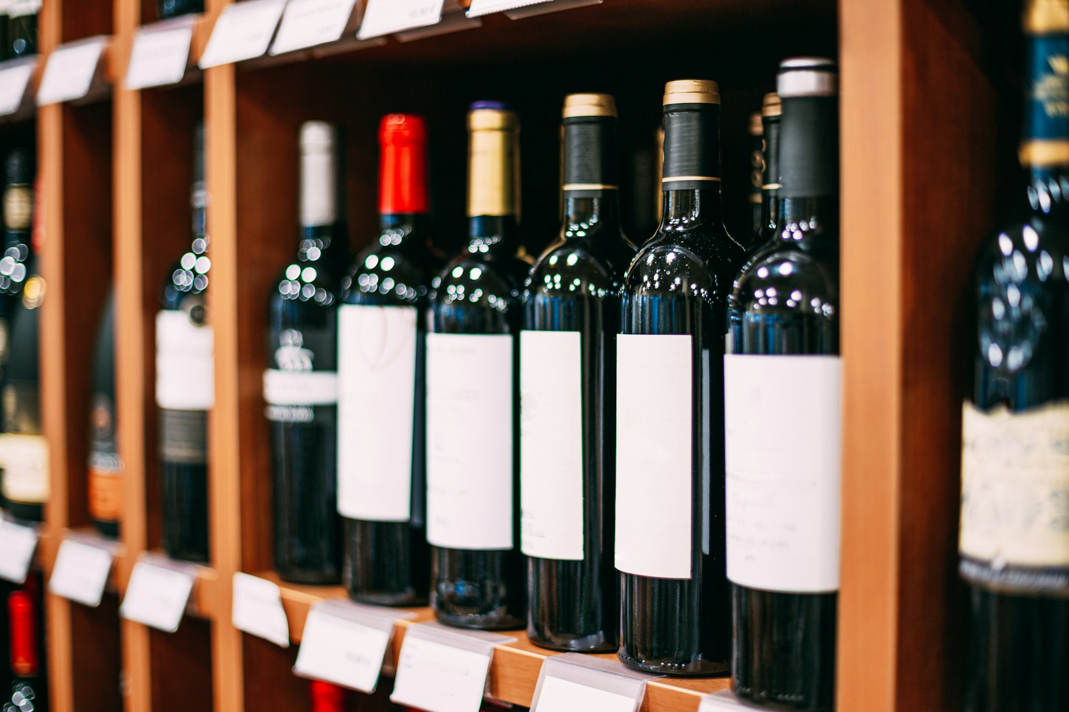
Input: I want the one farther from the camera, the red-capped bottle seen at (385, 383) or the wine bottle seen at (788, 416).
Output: the red-capped bottle
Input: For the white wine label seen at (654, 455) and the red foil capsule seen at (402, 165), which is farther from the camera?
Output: the red foil capsule
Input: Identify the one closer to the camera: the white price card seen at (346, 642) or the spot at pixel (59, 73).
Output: the white price card seen at (346, 642)
